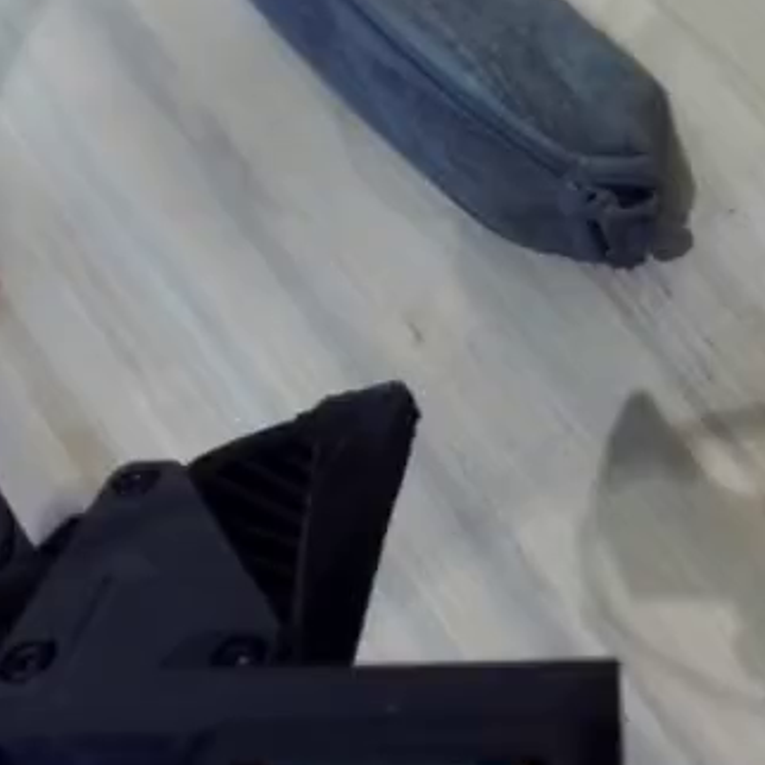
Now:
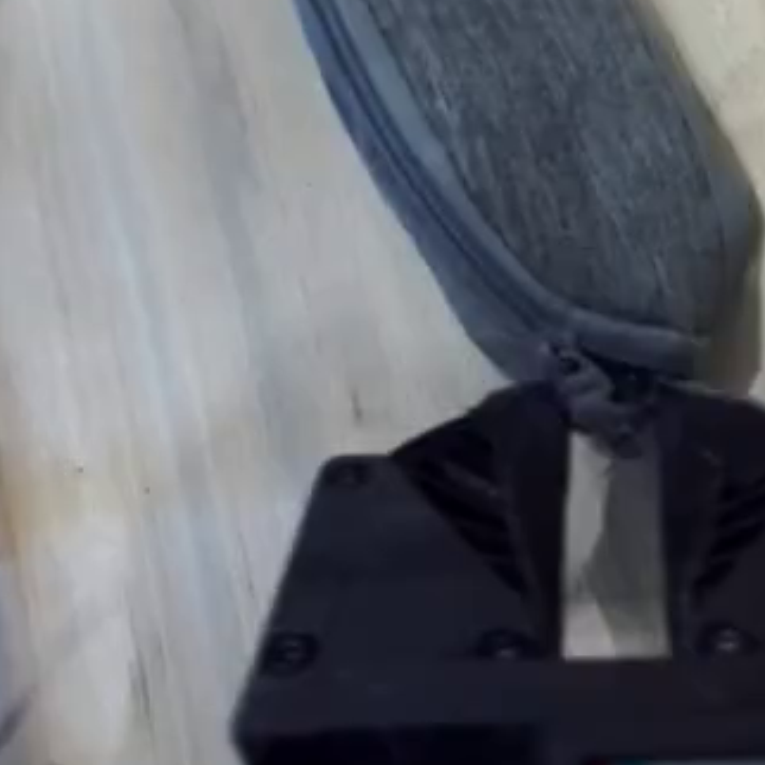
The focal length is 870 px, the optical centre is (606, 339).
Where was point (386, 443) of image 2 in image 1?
[447, 347]
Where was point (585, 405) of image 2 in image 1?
[610, 214]
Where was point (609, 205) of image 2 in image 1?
[578, 89]
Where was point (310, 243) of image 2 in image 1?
[335, 231]
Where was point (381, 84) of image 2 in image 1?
[422, 48]
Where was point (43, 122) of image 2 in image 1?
[57, 226]
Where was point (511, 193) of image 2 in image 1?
[522, 93]
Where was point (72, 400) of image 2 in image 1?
[164, 431]
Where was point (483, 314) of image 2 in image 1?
[520, 185]
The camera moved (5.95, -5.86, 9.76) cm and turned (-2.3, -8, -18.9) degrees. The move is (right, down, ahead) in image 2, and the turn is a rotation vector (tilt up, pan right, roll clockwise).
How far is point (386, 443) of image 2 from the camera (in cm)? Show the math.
Same point in image 1: (447, 347)
Lens distortion: small
Corrected for the turn = (447, 347) rotated by (2.3, 8, 18.9) degrees = (579, 281)
Shift in x = 579 - 386 = 193 px
Pixels from centre = 579 - 606 = -27 px
Depth = (focal length · move right - pixels from centre · move ahead) / shift = (870 · 5.95 - (-27) · 9.76) / 193 = (5176.5 - (-263.52)) / 193 = 5440.02 / 193 = 28.2 cm
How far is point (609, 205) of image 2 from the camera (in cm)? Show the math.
Same point in image 1: (578, 89)
Lens distortion: small
Corrected for the turn = (578, 89) rotated by (2.3, 8, 18.9) degrees = (789, 73)
Shift in x = 789 - 609 = 180 px
Pixels from centre = 789 - 606 = 183 px
Depth = (focal length · move right - pixels from centre · move ahead) / shift = (870 · 5.95 - 183 · 9.76) / 180 = (5176.5 - 1786.08) / 180 = 3390.42 / 180 = 18.8 cm
